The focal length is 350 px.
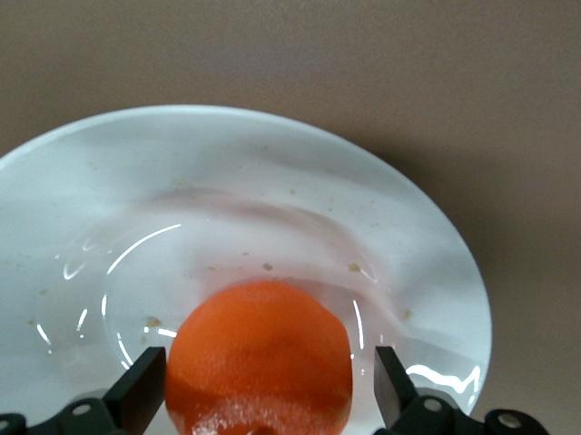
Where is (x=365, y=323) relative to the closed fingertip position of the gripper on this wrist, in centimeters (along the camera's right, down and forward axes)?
(4.5, -1.3, 0.5)

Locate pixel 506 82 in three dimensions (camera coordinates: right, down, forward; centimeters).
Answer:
(7.9, -5.2, 13.0)

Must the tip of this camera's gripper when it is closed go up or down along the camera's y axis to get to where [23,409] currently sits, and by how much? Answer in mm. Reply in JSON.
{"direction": "down", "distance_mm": 27}

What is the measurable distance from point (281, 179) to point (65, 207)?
8.2cm

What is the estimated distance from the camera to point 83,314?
0.17 meters

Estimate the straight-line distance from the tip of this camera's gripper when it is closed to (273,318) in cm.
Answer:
4.4

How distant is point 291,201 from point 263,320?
46 millimetres

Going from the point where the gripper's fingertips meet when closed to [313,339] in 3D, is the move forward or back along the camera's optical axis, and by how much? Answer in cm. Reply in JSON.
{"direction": "back", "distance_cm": 3.7}

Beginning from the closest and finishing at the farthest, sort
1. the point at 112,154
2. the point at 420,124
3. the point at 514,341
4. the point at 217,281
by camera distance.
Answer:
the point at 112,154 < the point at 420,124 < the point at 217,281 < the point at 514,341

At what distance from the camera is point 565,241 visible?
0.16 meters

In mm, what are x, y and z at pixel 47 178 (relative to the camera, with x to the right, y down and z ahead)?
(-81, -14, 115)

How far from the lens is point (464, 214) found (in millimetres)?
152

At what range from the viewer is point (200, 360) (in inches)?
4.84

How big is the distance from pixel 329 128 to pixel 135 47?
75mm

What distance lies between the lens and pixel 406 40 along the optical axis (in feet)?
0.40

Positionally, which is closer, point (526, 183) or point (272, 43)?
point (272, 43)

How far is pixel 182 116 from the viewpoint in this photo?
103 millimetres

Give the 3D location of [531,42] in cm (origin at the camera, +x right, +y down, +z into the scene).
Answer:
(8.5, -6.4, 12.4)

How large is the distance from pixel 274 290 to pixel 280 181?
46mm

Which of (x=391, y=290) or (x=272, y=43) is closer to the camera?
(x=272, y=43)

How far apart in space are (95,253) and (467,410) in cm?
18.0

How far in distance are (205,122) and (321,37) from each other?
0.175 feet

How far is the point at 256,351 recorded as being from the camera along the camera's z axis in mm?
121

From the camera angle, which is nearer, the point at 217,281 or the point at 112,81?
the point at 112,81

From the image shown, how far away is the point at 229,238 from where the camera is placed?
0.15 metres

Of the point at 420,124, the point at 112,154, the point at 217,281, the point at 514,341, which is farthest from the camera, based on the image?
the point at 514,341

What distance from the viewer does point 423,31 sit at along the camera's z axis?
0.401ft
